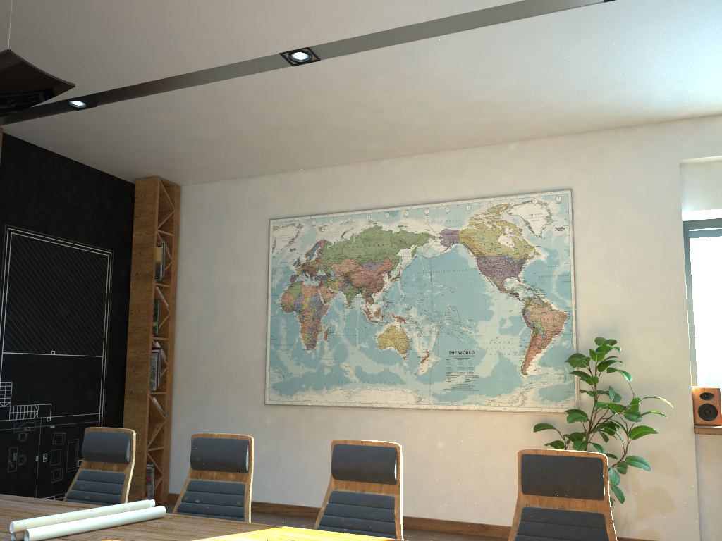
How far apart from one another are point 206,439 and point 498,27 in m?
3.16

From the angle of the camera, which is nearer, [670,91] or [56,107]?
[670,91]

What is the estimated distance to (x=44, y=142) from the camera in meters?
6.17

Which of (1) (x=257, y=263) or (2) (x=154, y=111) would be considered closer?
(2) (x=154, y=111)

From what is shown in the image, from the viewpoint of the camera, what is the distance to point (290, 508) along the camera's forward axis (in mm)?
6504

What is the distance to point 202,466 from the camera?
3.54m

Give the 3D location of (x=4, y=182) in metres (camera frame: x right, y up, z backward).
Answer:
(-3.37, 1.11, -5.90)

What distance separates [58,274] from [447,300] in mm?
3982

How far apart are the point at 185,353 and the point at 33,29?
3.98m

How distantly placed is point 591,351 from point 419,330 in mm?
1717

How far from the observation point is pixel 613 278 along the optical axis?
558cm

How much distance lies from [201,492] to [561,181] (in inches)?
167

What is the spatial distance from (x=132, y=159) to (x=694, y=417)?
5.96 metres

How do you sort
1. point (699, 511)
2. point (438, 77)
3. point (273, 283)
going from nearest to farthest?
1. point (438, 77)
2. point (699, 511)
3. point (273, 283)

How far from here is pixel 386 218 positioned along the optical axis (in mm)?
6471

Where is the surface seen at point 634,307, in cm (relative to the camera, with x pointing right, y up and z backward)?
(240, -7, -549)

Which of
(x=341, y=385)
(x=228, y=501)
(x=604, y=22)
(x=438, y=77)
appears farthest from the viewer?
(x=341, y=385)

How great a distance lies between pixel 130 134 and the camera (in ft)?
19.5

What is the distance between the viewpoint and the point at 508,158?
6.07 m

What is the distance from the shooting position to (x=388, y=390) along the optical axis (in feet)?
20.5

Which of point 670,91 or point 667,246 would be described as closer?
point 670,91

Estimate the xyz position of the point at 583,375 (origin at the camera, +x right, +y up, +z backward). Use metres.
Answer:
(1.87, -0.64, -5.25)

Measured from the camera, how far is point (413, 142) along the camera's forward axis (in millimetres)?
6095
